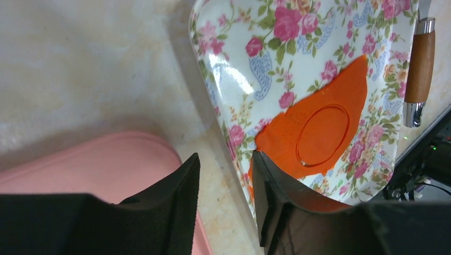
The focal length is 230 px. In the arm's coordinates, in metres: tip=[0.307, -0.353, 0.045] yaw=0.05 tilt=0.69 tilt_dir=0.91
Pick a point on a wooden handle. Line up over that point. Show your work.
Wooden handle: pixel (423, 45)
Where the gripper would land: (211, 141)
Offset right in the picture ≈ 0.229 m
Offset up in the picture ≈ 0.067 m
Picture right, in the arm's axes = (cos(yaw), sin(yaw)) = (cos(0.05), sin(0.05)) = (0.999, 0.050)
Picture up, in the arm's axes = (-sin(yaw), cos(yaw)) = (-0.050, 0.999)
Move = offset right × picture right + offset up × picture up = 0.229 × (0.999, 0.050) + 0.067 × (-0.050, 0.999) = (0.225, 0.078) m
Target = tip + move = (0.307, -0.353) + (0.225, 0.078) = (0.532, -0.275) m
Distance to move = √(0.225² + 0.078²) = 0.238 m
Lined up before moving (within 0.02 m)? 0.238 ≥ 0.02, so no
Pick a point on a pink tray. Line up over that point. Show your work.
Pink tray: pixel (110, 167)
Where the gripper would land: (211, 141)
Offset right in the picture ≈ -0.069 m
Offset up in the picture ≈ -0.003 m
Picture right, in the arm's axes = (cos(yaw), sin(yaw)) = (cos(0.05), sin(0.05)) = (0.999, 0.050)
Picture up, in the arm's axes = (-sin(yaw), cos(yaw)) = (-0.050, 0.999)
Move = offset right × picture right + offset up × picture up = -0.069 × (0.999, 0.050) + (-0.003) × (-0.050, 0.999) = (-0.069, -0.006) m
Target = tip + move = (0.307, -0.353) + (-0.069, -0.006) = (0.238, -0.359) m
Distance to move = √((-0.069)² + (-0.006)²) = 0.069 m
Lined up before moving (within 0.02 m)? 0.069 ≥ 0.02, so no
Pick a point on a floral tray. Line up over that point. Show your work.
Floral tray: pixel (274, 46)
Where the gripper would land: (211, 141)
Offset right in the picture ≈ 0.049 m
Offset up in the picture ≈ 0.067 m
Picture right, in the arm's axes = (cos(yaw), sin(yaw)) = (cos(0.05), sin(0.05)) = (0.999, 0.050)
Picture up, in the arm's axes = (-sin(yaw), cos(yaw)) = (-0.050, 0.999)
Move = offset right × picture right + offset up × picture up = 0.049 × (0.999, 0.050) + 0.067 × (-0.050, 0.999) = (0.046, 0.069) m
Target = tip + move = (0.307, -0.353) + (0.046, 0.069) = (0.353, -0.284) m
Distance to move = √(0.046² + 0.069²) = 0.083 m
Lined up before moving (within 0.02 m)? 0.083 ≥ 0.02, so no
